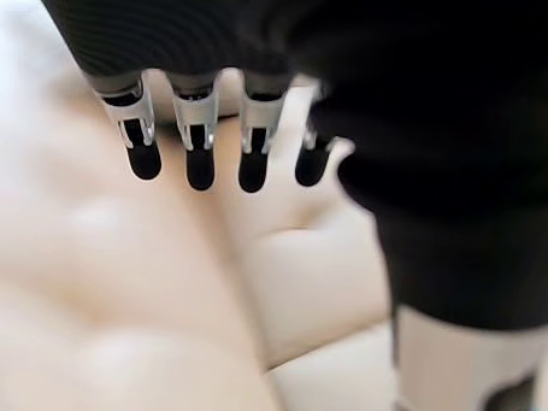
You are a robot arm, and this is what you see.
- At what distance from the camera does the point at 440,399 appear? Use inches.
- 2.6 inches
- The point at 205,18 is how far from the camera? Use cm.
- 6.5 centimetres
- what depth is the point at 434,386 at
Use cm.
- 6.6 centimetres
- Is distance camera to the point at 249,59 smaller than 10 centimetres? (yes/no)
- yes
